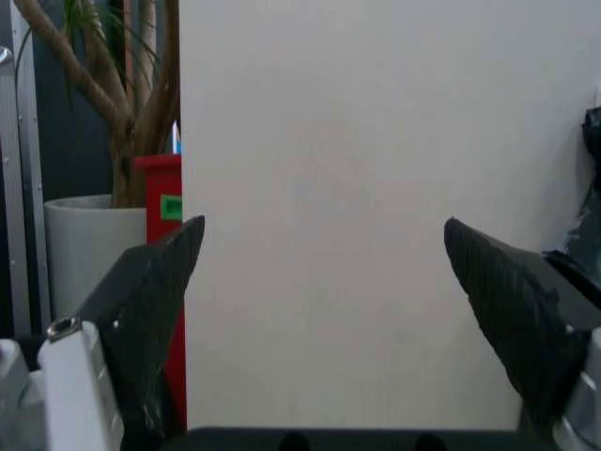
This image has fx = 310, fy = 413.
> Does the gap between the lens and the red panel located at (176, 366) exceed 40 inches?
No.
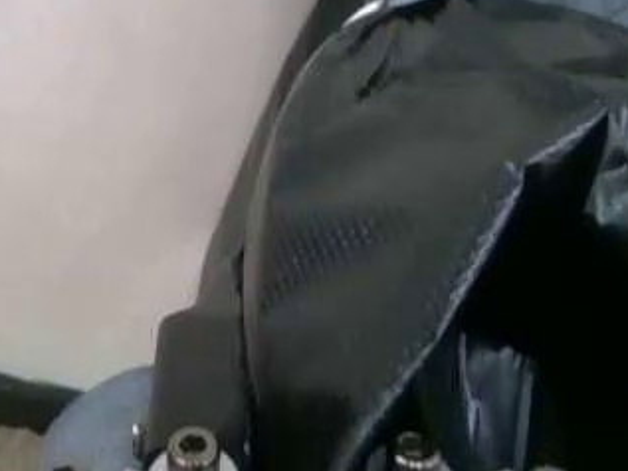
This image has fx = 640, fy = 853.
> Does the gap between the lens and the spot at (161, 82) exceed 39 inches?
No.
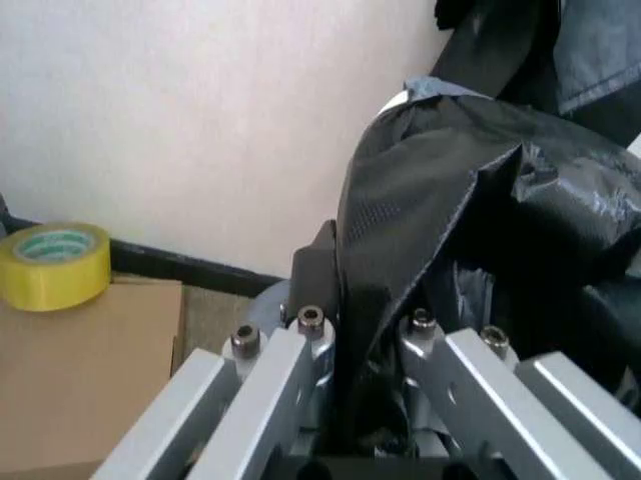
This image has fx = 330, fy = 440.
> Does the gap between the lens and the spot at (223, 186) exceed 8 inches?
Yes.
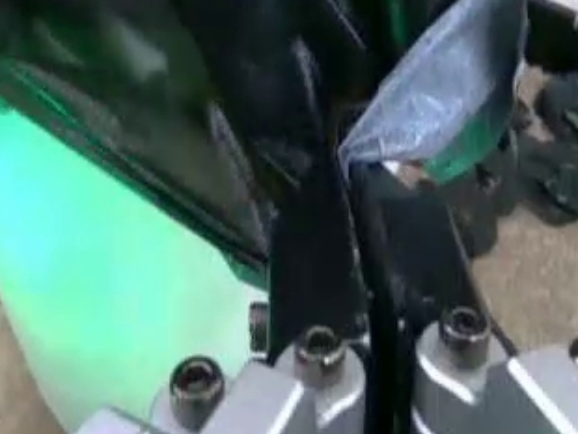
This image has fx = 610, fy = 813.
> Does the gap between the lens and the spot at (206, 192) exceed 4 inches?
Yes.
